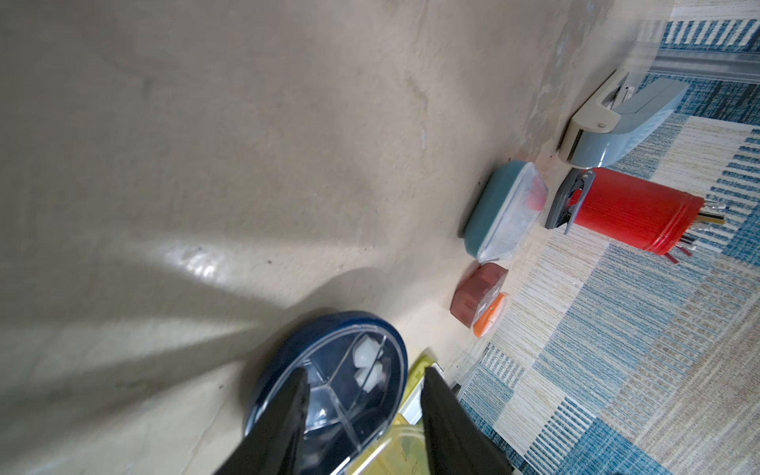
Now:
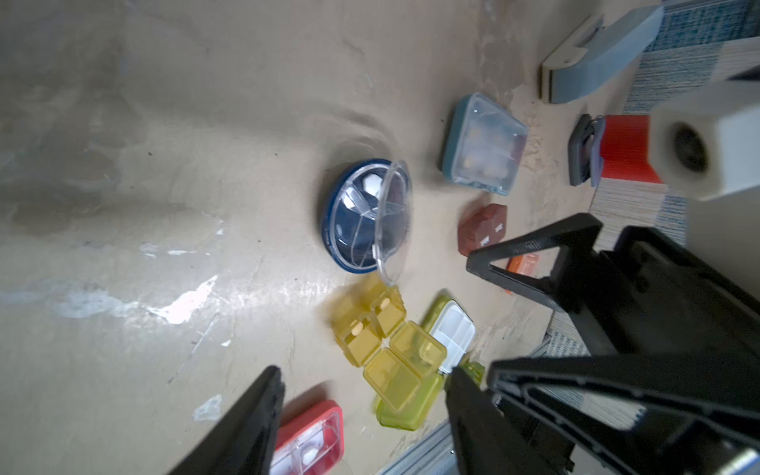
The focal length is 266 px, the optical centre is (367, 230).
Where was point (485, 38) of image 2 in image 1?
[544, 87]
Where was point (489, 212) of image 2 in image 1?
[490, 276]
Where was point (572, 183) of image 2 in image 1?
[547, 226]
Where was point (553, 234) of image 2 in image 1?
moved
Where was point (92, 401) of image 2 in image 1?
out of view
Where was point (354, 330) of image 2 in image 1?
hidden
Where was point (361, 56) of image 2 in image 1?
[425, 105]
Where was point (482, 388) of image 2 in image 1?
on the gripper
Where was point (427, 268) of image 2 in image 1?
[418, 335]
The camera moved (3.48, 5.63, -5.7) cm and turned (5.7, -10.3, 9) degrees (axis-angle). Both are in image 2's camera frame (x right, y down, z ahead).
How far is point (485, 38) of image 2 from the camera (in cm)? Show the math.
Same point in image 1: (544, 87)
Lens distortion: small, but non-square pixels can throw off triangulation
Depth by eye ~ 21.7 cm
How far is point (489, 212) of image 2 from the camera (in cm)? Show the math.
Same point in image 1: (490, 276)
Lens distortion: small
With the camera's turn undone = (490, 276) rotated by (-5.7, 10.3, -9) degrees = (566, 284)
Shift in x = 566 - 489 = 77 px
Pixels from centre = 566 - 367 = 199 px
Depth = (focal length * move right - pixels from centre * move ahead) / shift = (266 * 3.48 - 199 * (-5.7)) / 77 = (925.68 - (-1134.3)) / 77 = 2059.98 / 77 = 26.8 cm
